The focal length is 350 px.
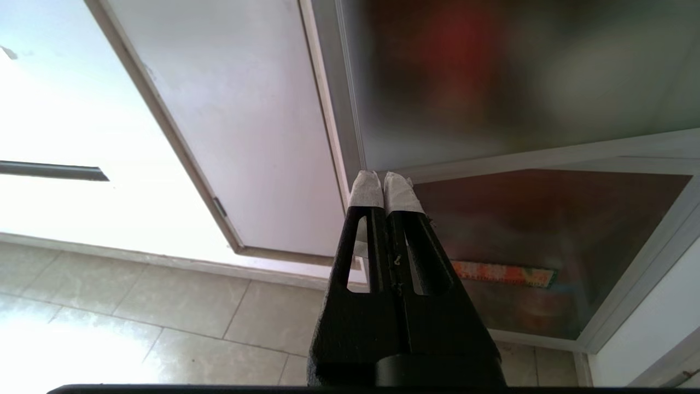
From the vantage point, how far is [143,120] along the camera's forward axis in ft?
3.64

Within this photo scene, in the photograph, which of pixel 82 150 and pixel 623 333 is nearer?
pixel 623 333

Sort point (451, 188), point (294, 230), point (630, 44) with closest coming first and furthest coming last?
point (630, 44)
point (451, 188)
point (294, 230)

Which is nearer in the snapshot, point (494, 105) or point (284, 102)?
point (494, 105)

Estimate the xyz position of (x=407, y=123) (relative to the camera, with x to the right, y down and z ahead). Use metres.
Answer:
(0.077, -0.105, 0.500)

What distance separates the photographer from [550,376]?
1201mm

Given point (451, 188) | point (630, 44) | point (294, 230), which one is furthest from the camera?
point (294, 230)

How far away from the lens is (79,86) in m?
1.07

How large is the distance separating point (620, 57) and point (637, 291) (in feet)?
2.17

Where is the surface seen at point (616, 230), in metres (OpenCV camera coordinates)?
(0.550, 0.066, 0.730)

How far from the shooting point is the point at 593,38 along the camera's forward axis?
0.42 m

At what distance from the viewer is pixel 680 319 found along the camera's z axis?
0.72m

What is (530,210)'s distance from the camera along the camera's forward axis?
2.454ft

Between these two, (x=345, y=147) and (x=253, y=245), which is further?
(x=253, y=245)

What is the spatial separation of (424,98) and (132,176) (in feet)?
4.20

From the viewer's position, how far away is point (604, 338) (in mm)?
1018

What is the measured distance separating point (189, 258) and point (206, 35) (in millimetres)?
1172

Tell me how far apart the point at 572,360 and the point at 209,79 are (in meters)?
1.49

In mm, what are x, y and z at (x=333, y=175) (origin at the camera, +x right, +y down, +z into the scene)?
(-60, -72, 1121)

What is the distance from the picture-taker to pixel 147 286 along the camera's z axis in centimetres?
173.5

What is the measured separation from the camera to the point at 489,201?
757 millimetres

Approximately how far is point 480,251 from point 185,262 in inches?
56.08

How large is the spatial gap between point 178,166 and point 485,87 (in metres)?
1.10
